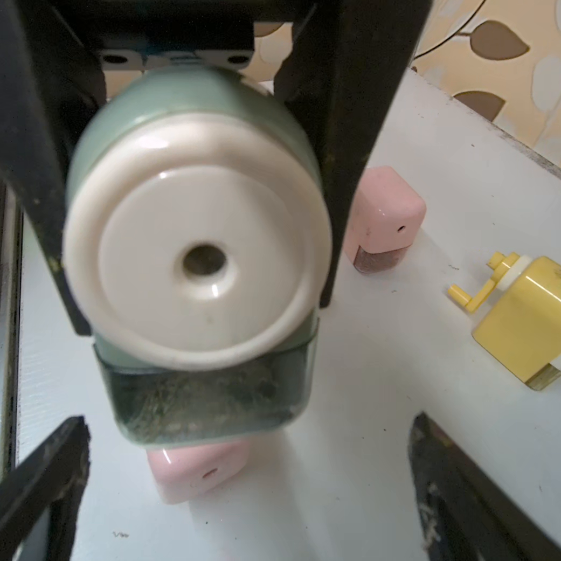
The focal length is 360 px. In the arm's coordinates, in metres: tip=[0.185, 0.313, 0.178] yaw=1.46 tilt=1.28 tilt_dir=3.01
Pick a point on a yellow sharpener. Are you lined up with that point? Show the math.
Yellow sharpener: pixel (551, 319)
Spot straight below the gripper: (231, 555)
Offset right in the picture ≈ 0.226 m
Offset up in the picture ≈ 0.122 m
Picture right, in the arm's axes = (cos(yaw), sin(yaw)) = (cos(1.46), sin(1.46)) = (0.111, 0.994)
Picture up, in the arm's axes = (-sin(yaw), cos(yaw)) = (-0.994, 0.111)
Move = offset right × picture right + offset up × picture up = 0.226 × (0.111, 0.994) + 0.122 × (-0.994, 0.111) = (-0.096, 0.238) m
Target = tip + move = (0.185, 0.313) + (-0.096, 0.238) = (0.089, 0.551) m
Distance to move = √((-0.096)² + 0.238²) = 0.257 m
Lined up (within 0.02 m)? 0.257 ≥ 0.02, so no
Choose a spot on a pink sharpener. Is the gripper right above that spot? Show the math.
Pink sharpener: pixel (386, 216)
Spot straight below the gripper: (231, 555)
Offset right in the picture ≈ 0.123 m
Offset up in the picture ≈ 0.209 m
Picture right, in the arm's axes = (cos(yaw), sin(yaw)) = (cos(1.46), sin(1.46)) = (0.111, 0.994)
Picture up, in the arm's axes = (-sin(yaw), cos(yaw)) = (-0.994, 0.111)
Move = offset right × picture right + offset up × picture up = 0.123 × (0.111, 0.994) + 0.209 × (-0.994, 0.111) = (-0.194, 0.145) m
Target = tip + move = (0.185, 0.313) + (-0.194, 0.145) = (-0.009, 0.458) m
Distance to move = √((-0.194)² + 0.145²) = 0.242 m
Lined up (within 0.02 m)? 0.242 ≥ 0.02, so no
